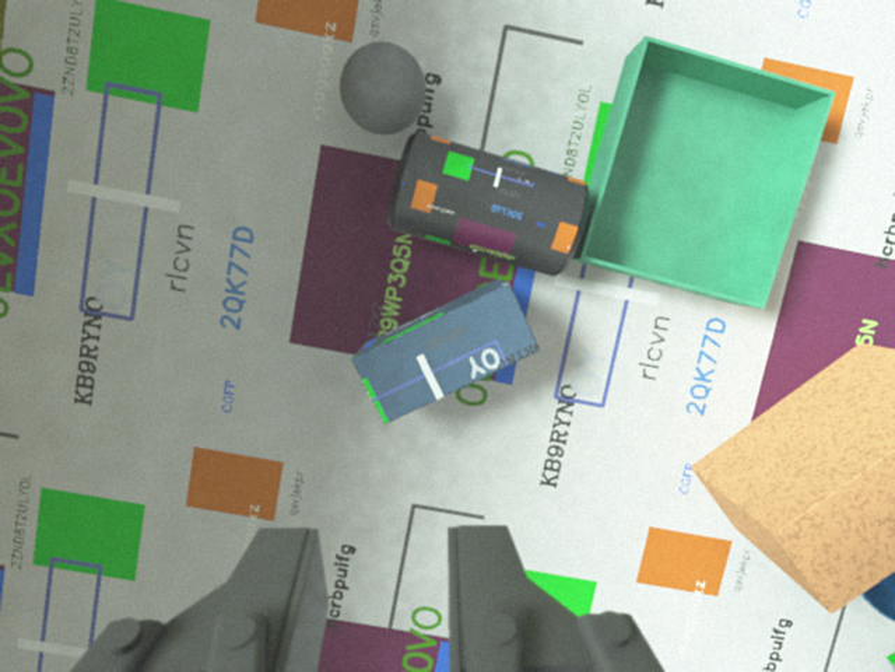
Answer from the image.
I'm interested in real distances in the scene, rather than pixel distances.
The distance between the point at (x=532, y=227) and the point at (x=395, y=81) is 4.8 inches.
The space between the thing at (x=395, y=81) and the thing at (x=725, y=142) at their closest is 5.0 inches.
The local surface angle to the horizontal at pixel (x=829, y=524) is 0 degrees.
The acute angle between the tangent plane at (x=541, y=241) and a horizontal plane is 27 degrees.
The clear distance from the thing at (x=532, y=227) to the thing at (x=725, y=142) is 0.3 inches.
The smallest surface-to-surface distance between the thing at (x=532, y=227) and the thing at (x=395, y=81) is 0.3 inches.
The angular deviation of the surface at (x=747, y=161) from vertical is 90 degrees.
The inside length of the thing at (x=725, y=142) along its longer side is 5.6 inches.
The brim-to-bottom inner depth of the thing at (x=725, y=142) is 1.5 inches.
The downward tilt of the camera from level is 83 degrees.
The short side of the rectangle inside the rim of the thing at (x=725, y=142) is 5.0 inches.
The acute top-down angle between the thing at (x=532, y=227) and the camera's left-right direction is 16 degrees.
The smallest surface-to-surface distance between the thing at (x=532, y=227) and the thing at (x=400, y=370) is 0.5 inches.
